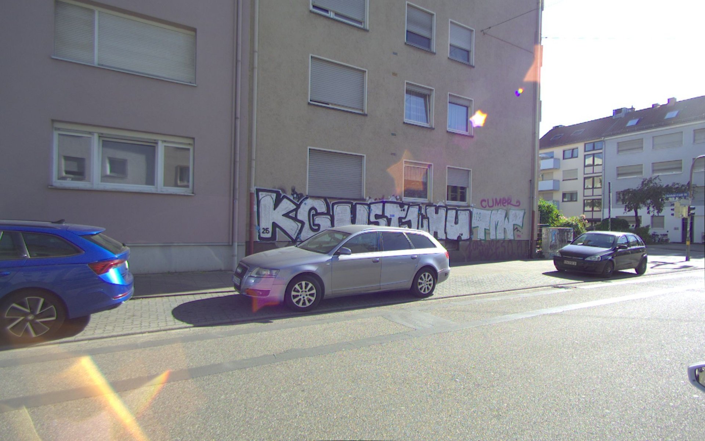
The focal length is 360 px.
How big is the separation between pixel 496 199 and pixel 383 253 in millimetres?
10077

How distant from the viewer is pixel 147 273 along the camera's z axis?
8.82m

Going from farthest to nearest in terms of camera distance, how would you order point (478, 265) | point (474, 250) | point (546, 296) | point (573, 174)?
point (573, 174), point (474, 250), point (478, 265), point (546, 296)

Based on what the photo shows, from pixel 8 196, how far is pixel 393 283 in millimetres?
8367

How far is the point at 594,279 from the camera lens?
34.7 ft

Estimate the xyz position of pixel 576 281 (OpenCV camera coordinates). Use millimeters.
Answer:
(6238, 1581, 10176)

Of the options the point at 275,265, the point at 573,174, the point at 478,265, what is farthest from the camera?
the point at 573,174

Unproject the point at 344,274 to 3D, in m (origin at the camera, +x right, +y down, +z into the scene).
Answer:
(-0.20, 0.93, 6.81)

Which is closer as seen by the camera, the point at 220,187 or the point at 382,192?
the point at 220,187

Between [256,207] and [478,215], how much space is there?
924 cm

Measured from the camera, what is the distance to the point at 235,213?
32.6 feet

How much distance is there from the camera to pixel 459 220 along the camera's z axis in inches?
573

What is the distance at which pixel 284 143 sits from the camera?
423 inches

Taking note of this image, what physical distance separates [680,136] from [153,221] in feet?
162

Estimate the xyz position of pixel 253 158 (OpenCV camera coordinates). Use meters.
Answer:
(-2.90, -1.76, 10.29)

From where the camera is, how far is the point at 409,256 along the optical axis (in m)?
7.67

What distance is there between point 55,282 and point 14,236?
739 mm

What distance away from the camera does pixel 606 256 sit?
465 inches

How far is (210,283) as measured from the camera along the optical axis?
801cm

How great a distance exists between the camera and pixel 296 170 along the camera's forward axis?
36.0ft

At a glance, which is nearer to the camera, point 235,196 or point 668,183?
point 235,196

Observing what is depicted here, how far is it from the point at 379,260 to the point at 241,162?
5.19 m

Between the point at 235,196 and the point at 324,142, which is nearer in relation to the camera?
the point at 235,196
